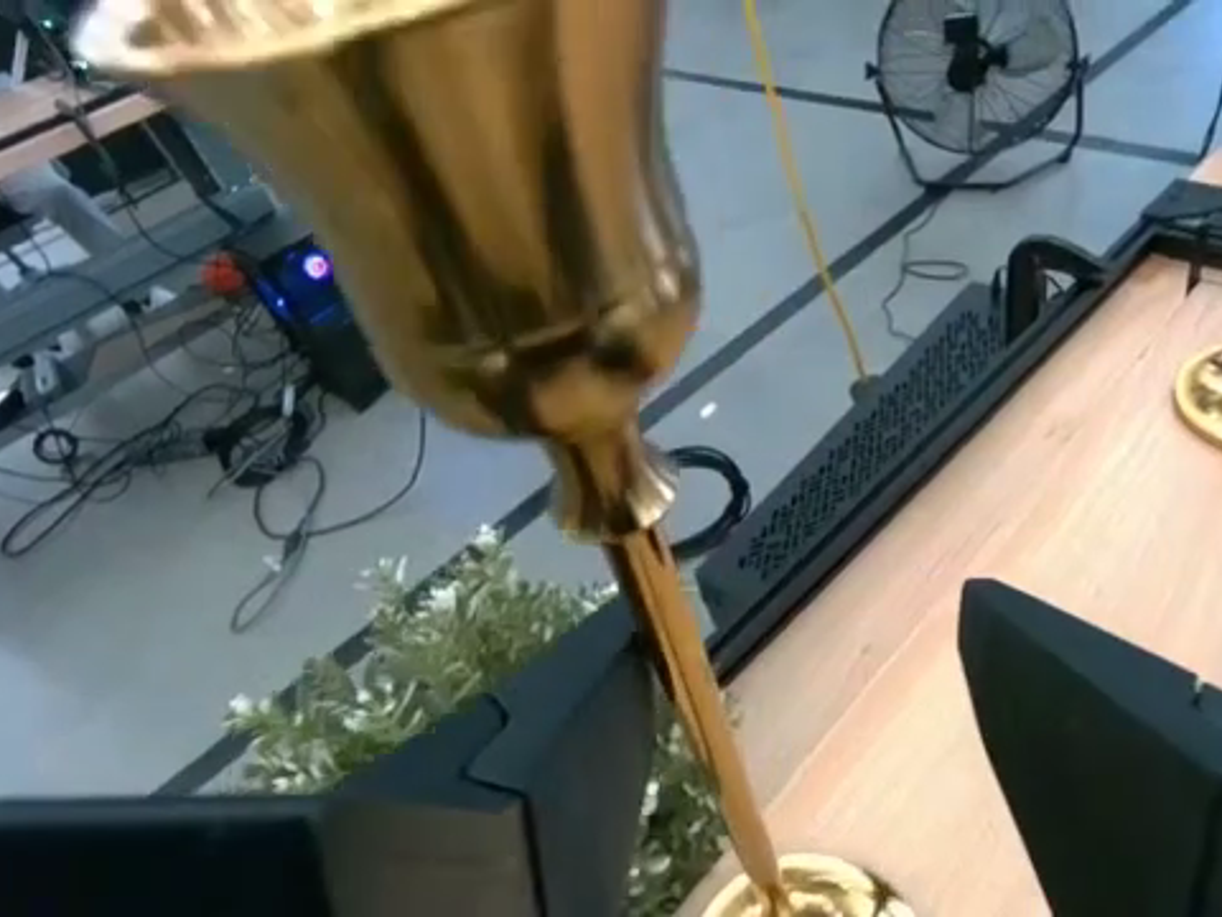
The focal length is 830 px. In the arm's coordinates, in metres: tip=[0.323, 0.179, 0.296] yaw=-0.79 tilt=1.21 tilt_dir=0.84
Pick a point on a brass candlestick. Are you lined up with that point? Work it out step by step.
Brass candlestick: at (520, 334)
Spot straight below the gripper: below the picture
Offset right in the picture ≈ -0.015 m
Offset up in the picture ≈ -0.018 m (measured parallel to the ground, though from here the point appears above the landing spot)
Picture right, in the arm's axes = (cos(yaw), sin(yaw)) = (cos(-0.79), sin(-0.79)) = (0.704, -0.710)
Picture up, in the arm's axes = (-sin(yaw), cos(yaw)) = (0.710, 0.704)
Move = offset right · picture right + offset up · picture up = -0.015 · (0.704, -0.710) + (-0.018) · (0.710, 0.704) = (-0.023, -0.002) m
Goal = tip + move = (0.323, 0.179) + (-0.023, -0.002) = (0.300, 0.177) m
Length of the move = √((-0.023)² + (-0.002)²) = 0.023 m
Lined up (within 0.02 m)? 0.023 ≥ 0.02, so no
